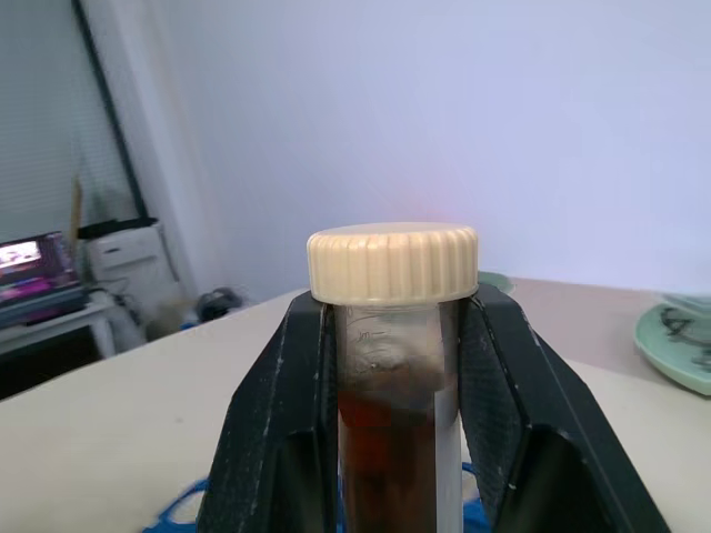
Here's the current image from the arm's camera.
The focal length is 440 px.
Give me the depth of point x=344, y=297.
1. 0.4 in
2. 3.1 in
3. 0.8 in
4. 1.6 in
2
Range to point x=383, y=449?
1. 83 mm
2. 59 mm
1
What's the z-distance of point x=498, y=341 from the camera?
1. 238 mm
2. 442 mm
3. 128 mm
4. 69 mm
4
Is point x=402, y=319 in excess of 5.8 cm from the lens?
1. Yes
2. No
1
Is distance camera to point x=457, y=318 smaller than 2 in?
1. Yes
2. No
2
